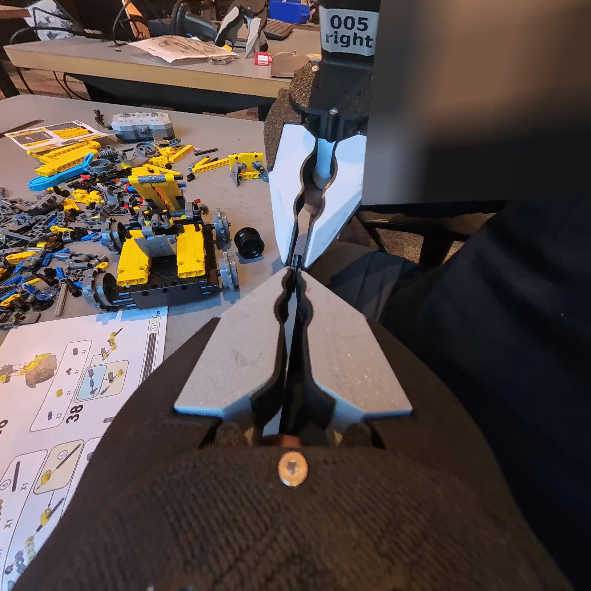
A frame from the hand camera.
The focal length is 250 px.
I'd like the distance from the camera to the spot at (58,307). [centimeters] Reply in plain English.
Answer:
Its depth is about 22.8 cm.
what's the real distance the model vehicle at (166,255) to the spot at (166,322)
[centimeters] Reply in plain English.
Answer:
It's about 6.5 cm.
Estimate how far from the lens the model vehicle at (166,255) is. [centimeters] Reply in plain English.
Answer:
The model vehicle at (166,255) sits about 24.2 cm away.
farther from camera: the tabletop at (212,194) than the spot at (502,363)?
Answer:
yes
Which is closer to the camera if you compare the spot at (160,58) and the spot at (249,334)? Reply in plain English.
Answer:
I'd say the spot at (249,334).
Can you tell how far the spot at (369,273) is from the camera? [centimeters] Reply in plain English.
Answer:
It's roughly 40.1 cm from the lens.
